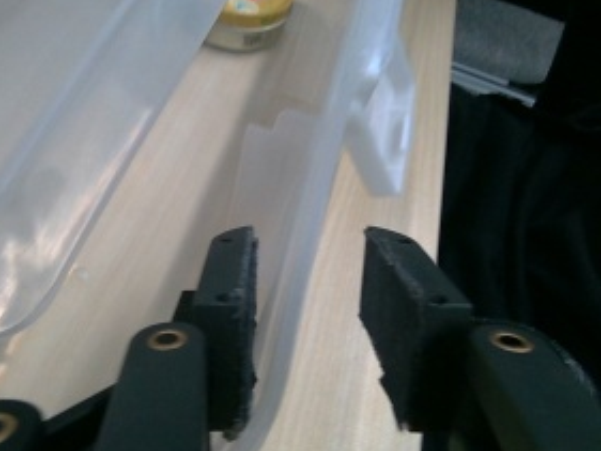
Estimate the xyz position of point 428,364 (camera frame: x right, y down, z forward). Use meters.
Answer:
(0.021, 0.023, 0.077)

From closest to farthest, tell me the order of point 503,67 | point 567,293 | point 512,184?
point 567,293 → point 512,184 → point 503,67

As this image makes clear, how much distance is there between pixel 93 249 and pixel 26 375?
0.056 metres

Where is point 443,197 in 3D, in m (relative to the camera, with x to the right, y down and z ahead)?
(0.106, -0.020, 0.354)

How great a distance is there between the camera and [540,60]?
152.3cm

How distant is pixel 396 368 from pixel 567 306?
0.780 feet

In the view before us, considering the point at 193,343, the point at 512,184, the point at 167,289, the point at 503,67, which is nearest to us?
the point at 193,343

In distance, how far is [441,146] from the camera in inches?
11.17

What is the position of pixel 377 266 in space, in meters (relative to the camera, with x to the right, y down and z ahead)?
(0.015, 0.008, 0.096)

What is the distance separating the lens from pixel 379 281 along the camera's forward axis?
9.4cm

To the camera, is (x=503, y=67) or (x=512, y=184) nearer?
(x=512, y=184)

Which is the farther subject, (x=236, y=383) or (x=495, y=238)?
(x=495, y=238)

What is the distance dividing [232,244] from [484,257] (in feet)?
0.827

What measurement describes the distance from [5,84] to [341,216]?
0.183 metres

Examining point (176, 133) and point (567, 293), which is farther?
point (567, 293)

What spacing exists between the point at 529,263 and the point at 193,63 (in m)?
0.243

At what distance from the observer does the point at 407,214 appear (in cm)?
25.0

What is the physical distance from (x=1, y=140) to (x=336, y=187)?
0.542 ft

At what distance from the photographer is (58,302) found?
17.8 cm

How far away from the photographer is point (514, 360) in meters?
0.067

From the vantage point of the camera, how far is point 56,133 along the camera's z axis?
0.219 meters

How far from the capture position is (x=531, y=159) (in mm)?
381

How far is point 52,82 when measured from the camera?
23.5 cm
